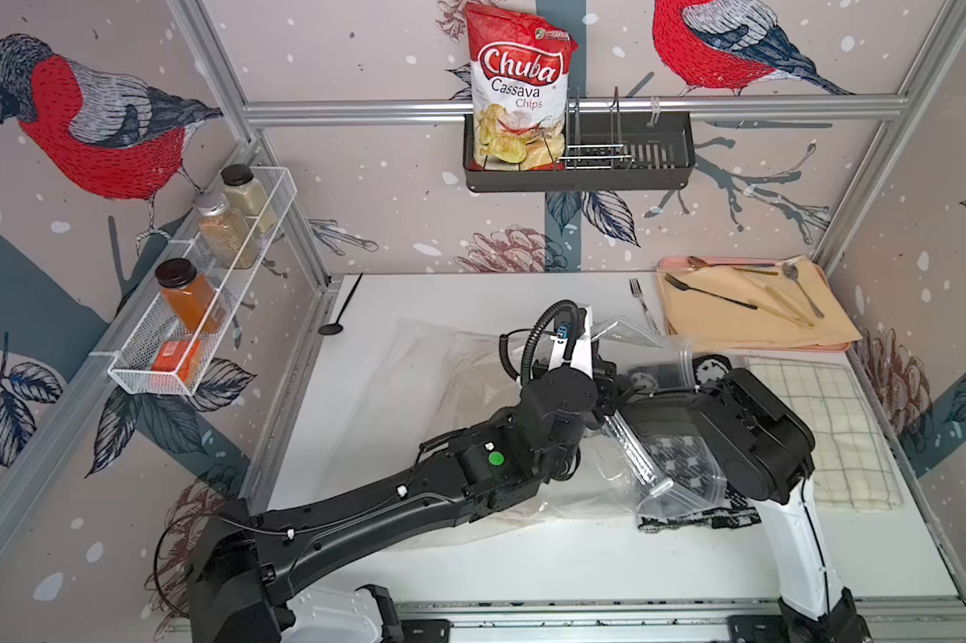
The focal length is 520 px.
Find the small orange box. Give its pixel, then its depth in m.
(172, 356), 0.682 m
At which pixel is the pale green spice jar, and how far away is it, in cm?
(242, 191), 81.8 cm
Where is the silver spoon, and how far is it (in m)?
(790, 270), 1.219 m
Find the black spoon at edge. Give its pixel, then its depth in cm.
(335, 329), 114.2 cm
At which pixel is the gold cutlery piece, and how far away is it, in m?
(794, 314), 1.151 m
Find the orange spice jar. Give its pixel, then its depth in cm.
(184, 286), 66.7 cm
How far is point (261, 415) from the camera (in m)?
1.043
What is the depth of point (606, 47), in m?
0.914
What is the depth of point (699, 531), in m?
0.847
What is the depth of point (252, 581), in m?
0.396
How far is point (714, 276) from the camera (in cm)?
122.1
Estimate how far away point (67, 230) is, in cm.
63.4
